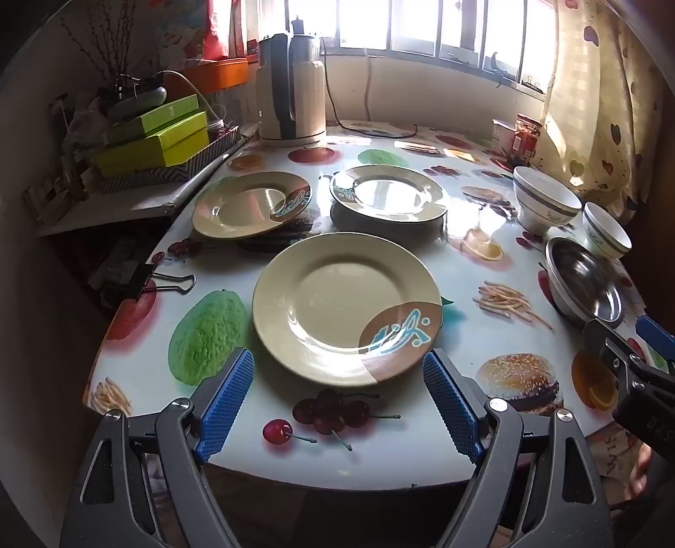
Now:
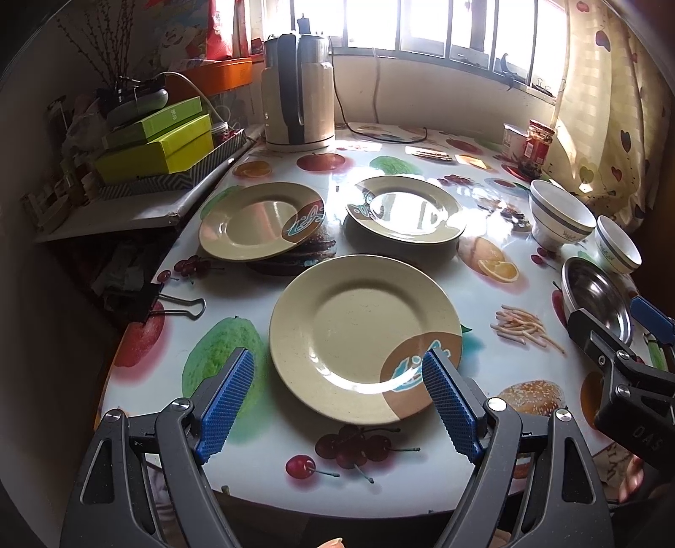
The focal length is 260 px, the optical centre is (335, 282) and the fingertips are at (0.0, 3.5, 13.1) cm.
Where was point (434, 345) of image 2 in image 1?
[414, 314]
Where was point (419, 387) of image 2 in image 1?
[399, 352]
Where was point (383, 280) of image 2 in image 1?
[365, 255]
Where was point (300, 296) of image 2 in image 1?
[283, 270]
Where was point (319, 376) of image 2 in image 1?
[299, 342]
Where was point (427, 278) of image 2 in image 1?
[409, 254]
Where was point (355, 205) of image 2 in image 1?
[339, 188]
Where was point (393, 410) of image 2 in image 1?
[371, 374]
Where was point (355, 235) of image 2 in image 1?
[339, 216]
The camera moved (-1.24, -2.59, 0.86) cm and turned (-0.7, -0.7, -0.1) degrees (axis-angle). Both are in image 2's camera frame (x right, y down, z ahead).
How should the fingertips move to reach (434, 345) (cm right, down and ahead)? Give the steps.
In image 1: (414, 314)
Lens distortion: too large to triangulate
Estimated depth ≈ 18.3 cm
Right of the camera ≈ 7.5 cm
Down from the camera ≈ 4.8 cm
From the fingertips = (right, down, depth) - fingertips = (7.5, 4.8, 18.3) - (0.0, 3.5, 13.1) = (7.5, 1.3, 5.2) cm
Is that point where the fingertips would close? no
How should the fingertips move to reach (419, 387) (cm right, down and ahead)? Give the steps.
In image 1: (399, 352)
Lens distortion: too large to triangulate
Estimated depth ≈ 16.1 cm
Right of the camera ≈ 5.7 cm
Down from the camera ≈ 7.1 cm
From the fingertips = (right, down, depth) - fingertips = (5.7, 7.1, 16.1) - (0.0, 3.5, 13.1) = (5.7, 3.6, 3.0) cm
Is that point where the fingertips would close? no
